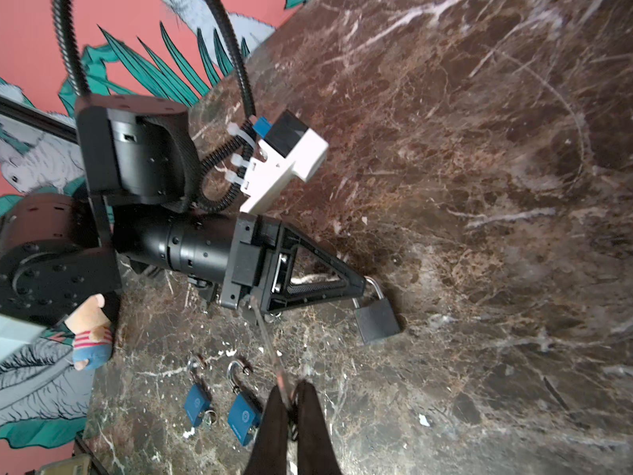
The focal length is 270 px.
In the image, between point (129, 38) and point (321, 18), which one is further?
point (129, 38)

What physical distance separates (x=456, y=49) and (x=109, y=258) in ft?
1.046

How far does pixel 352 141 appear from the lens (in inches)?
11.47

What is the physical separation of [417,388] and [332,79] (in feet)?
1.032

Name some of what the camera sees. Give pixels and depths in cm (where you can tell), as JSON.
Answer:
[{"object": "black padlock", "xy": [376, 317], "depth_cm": 22.3}, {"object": "key", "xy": [273, 357]}, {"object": "table", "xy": [488, 164], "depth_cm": 21.4}]

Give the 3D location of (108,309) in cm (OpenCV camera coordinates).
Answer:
(-48.4, 15.6, 56.4)

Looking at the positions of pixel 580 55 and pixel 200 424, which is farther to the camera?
pixel 200 424

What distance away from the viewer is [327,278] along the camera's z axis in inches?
10.74

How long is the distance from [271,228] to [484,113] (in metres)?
0.185

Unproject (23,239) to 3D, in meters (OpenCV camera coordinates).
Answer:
(-0.176, 0.001, 0.141)

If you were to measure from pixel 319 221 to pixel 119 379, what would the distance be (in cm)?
56.5

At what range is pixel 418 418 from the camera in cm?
20.1

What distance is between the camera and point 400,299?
0.746 feet

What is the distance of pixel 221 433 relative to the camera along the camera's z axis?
314 millimetres

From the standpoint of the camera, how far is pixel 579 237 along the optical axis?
178 millimetres

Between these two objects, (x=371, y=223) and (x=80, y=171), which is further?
(x=80, y=171)

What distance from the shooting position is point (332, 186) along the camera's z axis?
0.294 metres

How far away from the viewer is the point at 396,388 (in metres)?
0.214
